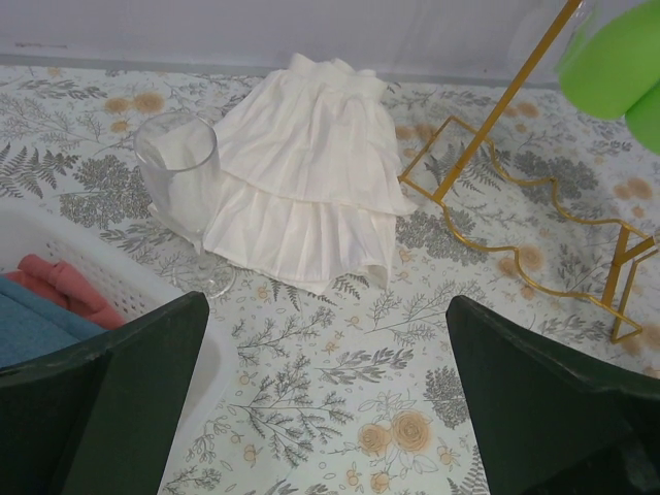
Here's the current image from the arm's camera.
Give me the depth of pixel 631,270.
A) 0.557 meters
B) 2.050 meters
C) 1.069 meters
A
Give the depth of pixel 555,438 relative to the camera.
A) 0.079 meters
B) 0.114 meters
A
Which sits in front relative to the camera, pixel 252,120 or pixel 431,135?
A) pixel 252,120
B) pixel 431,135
A
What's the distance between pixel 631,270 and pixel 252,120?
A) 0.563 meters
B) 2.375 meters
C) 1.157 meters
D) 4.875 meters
A
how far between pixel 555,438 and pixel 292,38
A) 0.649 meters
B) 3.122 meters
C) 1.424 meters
A
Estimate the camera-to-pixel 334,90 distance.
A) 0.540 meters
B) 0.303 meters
A
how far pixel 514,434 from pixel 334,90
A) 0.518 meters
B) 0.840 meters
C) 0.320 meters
A
